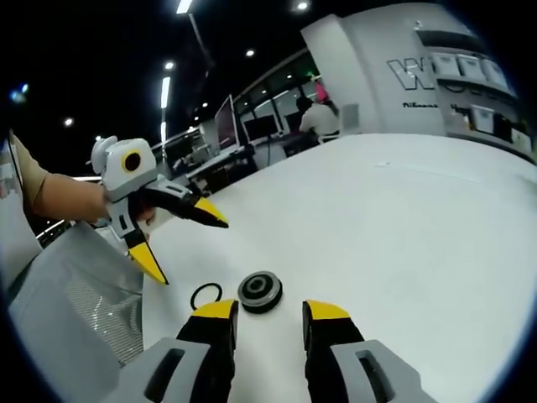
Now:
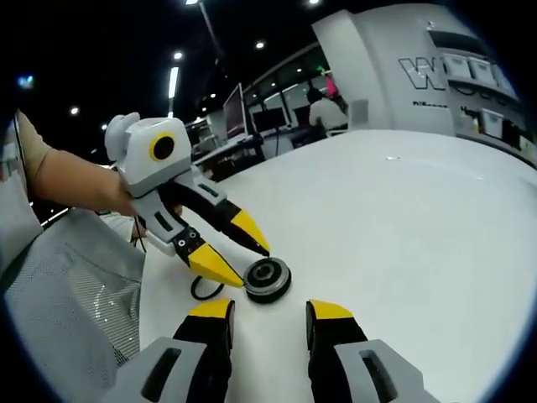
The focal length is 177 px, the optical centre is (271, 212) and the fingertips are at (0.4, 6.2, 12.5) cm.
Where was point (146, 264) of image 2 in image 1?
[145, 276]
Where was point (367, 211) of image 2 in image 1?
[358, 219]
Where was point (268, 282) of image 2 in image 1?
[261, 294]
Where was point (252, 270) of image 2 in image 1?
[246, 284]
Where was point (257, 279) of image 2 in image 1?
[250, 291]
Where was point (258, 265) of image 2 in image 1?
[251, 279]
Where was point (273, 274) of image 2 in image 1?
[265, 286]
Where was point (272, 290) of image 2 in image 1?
[265, 301]
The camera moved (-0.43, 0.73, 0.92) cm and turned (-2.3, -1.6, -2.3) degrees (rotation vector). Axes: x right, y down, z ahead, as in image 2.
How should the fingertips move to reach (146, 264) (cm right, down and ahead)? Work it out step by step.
Same point in image 1: (145, 276)
Lens distortion: too large to triangulate
Depth by eye ≈ 25.5 cm
Right of the camera ≈ -22.7 cm
Down from the camera ≈ 9.4 cm
Offset = (right, down, depth) - fingertips = (-22.7, 9.4, 25.5) - (0.4, 6.2, 12.5) = (-23.1, 3.2, 13.0) cm
Would the fingertips close on that exact spot? no
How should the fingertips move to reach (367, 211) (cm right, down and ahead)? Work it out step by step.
Same point in image 1: (358, 219)
Lens distortion: small
With the camera's turn undone = (358, 219) rotated by (2.3, 1.6, 2.3) degrees = (364, 216)
Shift in y = 216 - 211 = 5 px, too small to triangulate
Depth by eye ≈ 21.2 cm
Right of the camera ≈ 12.9 cm
Down from the camera ≈ -0.1 cm
Offset = (right, down, depth) - fingertips = (12.9, -0.1, 21.2) - (0.4, 6.2, 12.5) = (12.5, -6.3, 8.7) cm
Would the fingertips close on that exact spot? no
